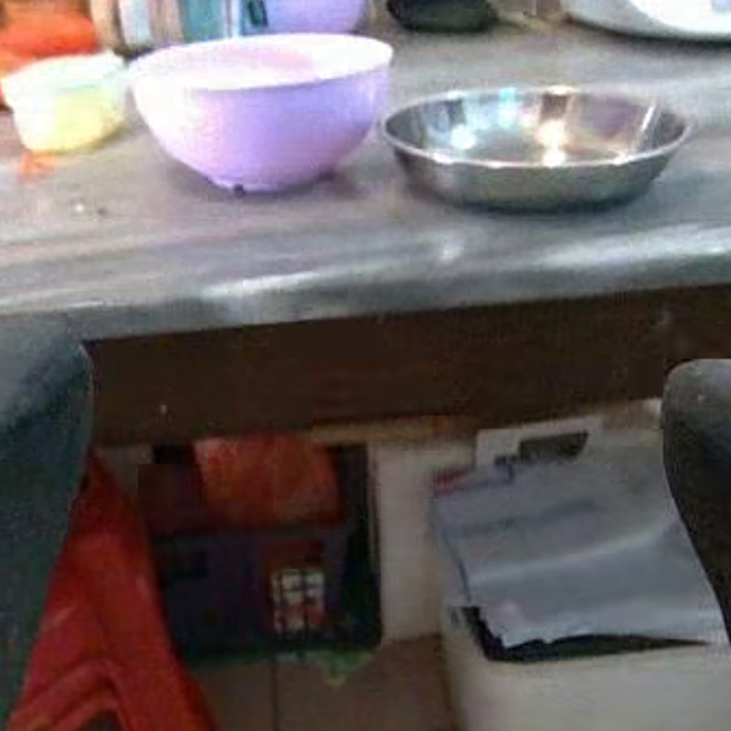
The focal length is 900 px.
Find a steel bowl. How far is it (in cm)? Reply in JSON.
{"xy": [515, 147], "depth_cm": 49.9}
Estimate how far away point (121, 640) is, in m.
0.66
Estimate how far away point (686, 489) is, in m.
0.10
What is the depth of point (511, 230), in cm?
41.0
